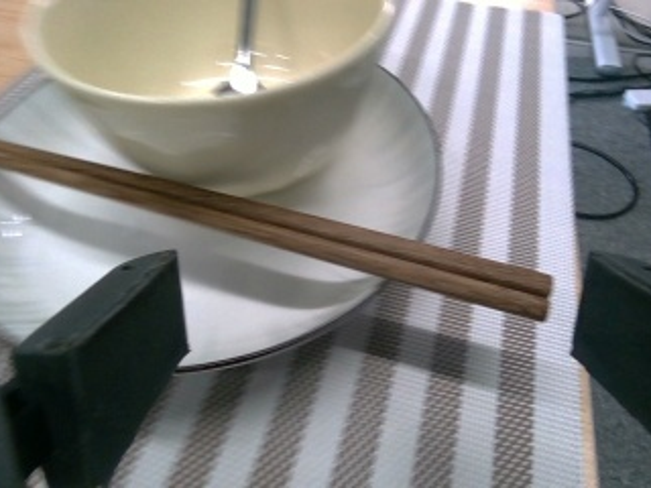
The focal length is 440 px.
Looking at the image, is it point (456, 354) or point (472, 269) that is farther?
point (456, 354)

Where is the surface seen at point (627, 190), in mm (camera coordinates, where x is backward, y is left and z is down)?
(-1072, -753, -134)

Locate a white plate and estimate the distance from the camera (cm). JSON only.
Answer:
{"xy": [357, 173], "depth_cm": 19.0}

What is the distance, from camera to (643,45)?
4.749ft

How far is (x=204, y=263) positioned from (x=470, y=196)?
116 mm

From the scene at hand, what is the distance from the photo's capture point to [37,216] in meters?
0.175

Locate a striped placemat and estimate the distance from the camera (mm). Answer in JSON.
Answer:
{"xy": [477, 405], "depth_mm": 138}

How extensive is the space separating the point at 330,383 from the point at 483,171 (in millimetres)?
121

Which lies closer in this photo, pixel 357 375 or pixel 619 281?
pixel 619 281

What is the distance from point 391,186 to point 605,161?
1208mm

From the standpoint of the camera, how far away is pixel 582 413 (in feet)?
0.444

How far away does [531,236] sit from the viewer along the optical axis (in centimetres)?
17.9

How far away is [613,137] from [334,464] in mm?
1379

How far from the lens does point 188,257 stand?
6.64 inches

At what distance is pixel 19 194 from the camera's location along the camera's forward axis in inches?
6.89

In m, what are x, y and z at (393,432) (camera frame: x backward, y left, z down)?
(-0.134, -0.021, 0.057)

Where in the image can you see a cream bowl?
(204,92)

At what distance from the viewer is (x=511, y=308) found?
117 millimetres

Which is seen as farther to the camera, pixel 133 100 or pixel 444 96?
pixel 444 96

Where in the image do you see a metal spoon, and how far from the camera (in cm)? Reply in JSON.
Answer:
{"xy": [245, 51], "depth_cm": 18.4}

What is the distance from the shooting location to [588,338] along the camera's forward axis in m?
0.088
